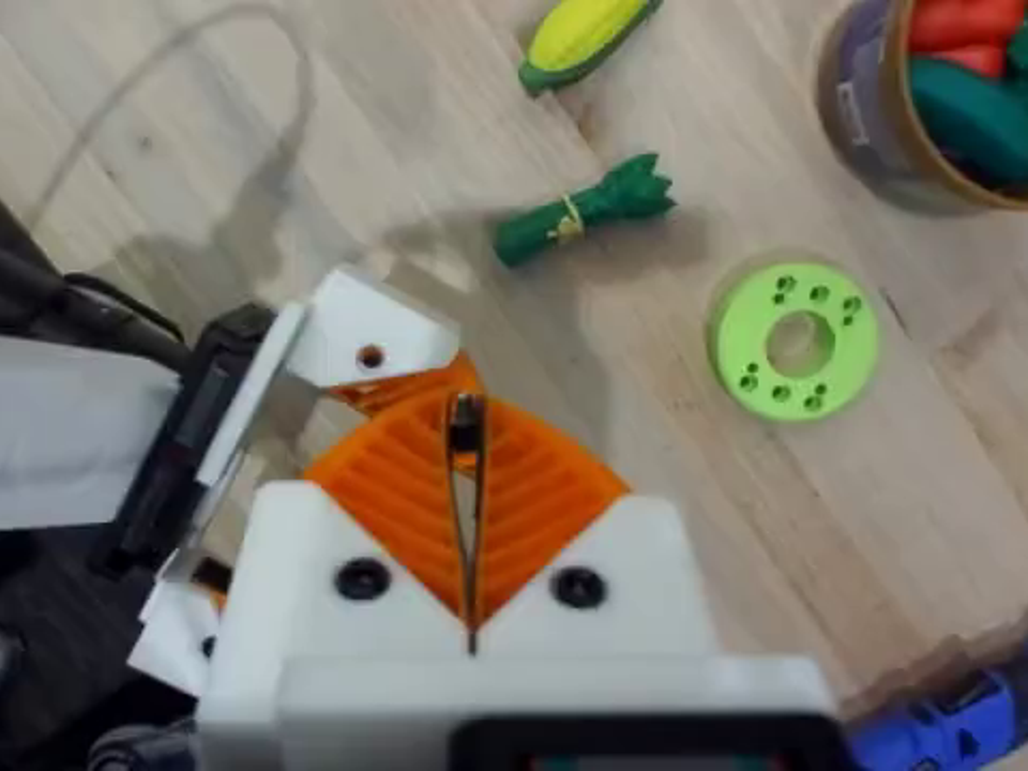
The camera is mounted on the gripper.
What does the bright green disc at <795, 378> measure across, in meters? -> Probably around 0.090 m.
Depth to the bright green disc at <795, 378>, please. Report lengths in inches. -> 17.1 in, roughly.
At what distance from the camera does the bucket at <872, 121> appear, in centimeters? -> Around 36.8 cm.
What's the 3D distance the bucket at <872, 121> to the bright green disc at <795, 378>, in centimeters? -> 13.9 cm
